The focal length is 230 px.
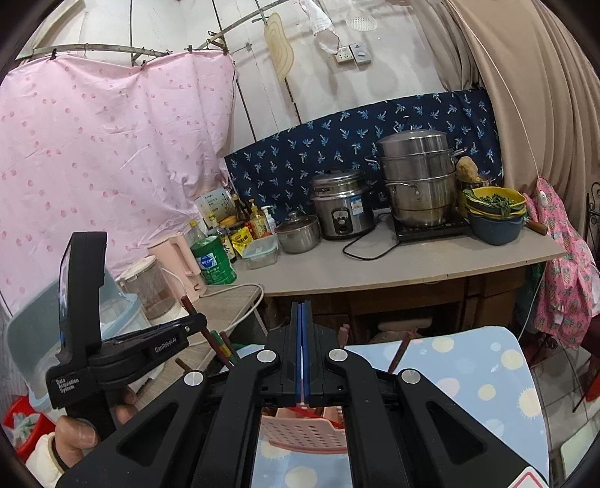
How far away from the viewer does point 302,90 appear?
101.6 centimetres

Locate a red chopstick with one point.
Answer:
(300, 411)

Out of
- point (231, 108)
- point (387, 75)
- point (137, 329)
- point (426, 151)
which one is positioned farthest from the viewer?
point (231, 108)

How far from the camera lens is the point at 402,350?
0.735 ft

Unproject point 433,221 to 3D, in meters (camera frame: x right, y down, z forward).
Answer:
(0.454, -0.107, 0.706)

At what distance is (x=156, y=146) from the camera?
2.593 ft

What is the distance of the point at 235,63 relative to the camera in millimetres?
1000

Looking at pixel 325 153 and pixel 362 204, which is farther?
pixel 325 153

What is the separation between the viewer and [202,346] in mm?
515

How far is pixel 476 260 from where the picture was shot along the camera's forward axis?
0.537m

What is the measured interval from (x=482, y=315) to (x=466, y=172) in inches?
21.58

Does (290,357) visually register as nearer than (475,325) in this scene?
Yes

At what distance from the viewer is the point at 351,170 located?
0.889m

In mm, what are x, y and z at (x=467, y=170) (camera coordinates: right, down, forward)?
(626, -309, 675)

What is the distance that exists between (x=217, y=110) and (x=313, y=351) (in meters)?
1.322

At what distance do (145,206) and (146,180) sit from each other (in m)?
0.106

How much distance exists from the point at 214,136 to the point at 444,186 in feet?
3.594

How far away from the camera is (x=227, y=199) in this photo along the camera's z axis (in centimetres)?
124.4
